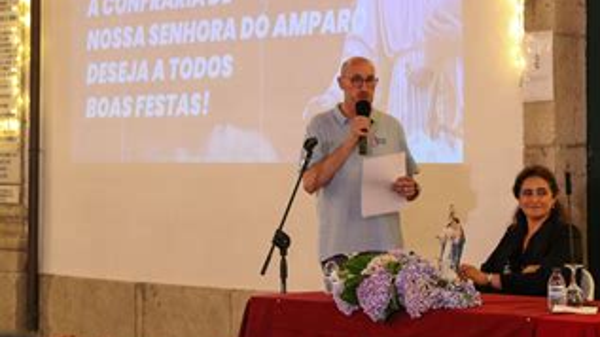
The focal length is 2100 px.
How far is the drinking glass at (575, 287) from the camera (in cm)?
660.3
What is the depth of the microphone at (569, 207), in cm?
790.1
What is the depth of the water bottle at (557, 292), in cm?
656.4
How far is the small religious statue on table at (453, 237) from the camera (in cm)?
729.3
